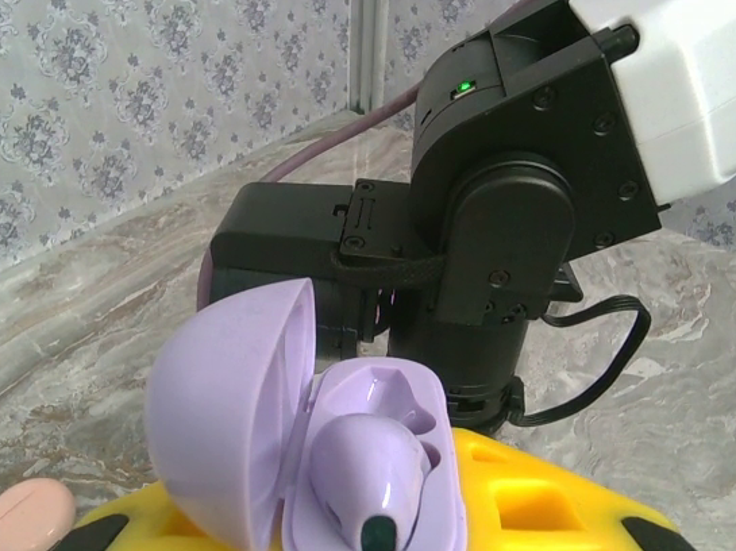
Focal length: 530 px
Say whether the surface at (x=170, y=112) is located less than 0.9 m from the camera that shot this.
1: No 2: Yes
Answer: 2
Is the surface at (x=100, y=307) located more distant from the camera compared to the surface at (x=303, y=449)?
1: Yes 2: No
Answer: 1
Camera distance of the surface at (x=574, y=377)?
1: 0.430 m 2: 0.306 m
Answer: 1
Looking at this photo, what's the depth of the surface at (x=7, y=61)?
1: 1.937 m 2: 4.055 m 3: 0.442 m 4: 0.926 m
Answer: 3
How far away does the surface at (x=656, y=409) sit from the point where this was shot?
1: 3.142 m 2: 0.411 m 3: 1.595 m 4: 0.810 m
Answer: 2
